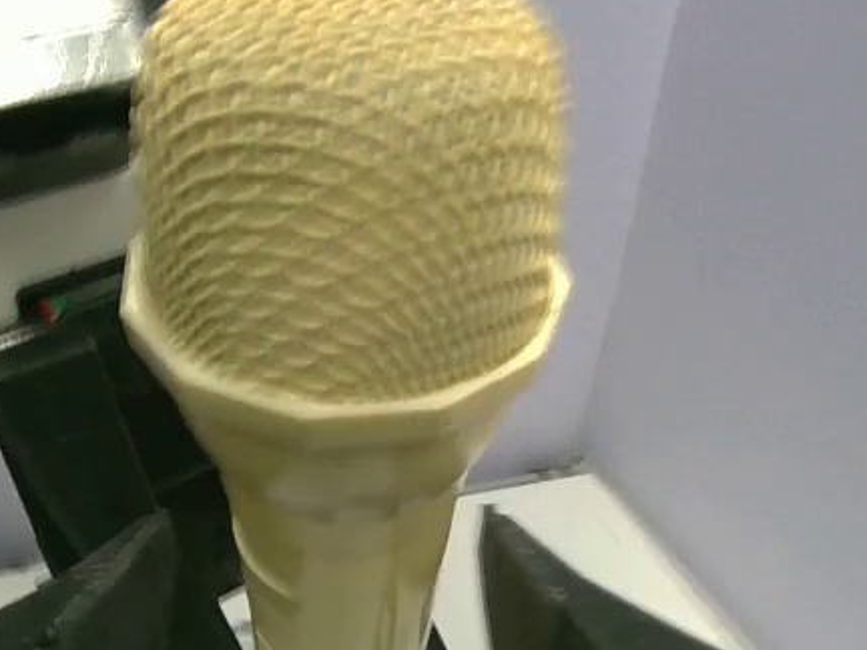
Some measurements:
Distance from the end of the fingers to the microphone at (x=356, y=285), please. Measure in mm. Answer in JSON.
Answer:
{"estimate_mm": 75}
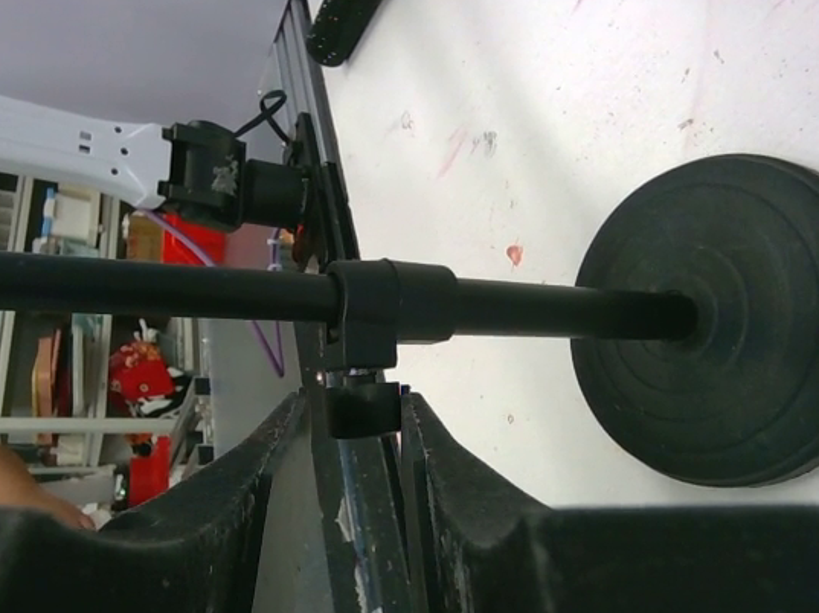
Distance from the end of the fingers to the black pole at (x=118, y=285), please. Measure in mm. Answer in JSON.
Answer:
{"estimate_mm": 61}
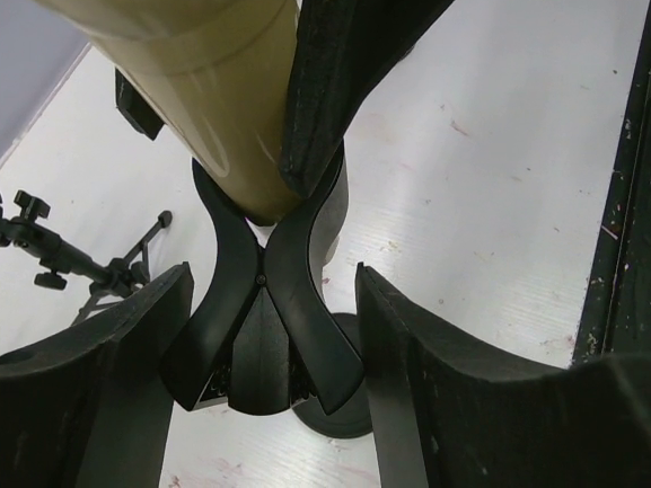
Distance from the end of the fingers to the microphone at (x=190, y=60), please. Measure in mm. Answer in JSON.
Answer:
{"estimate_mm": 92}
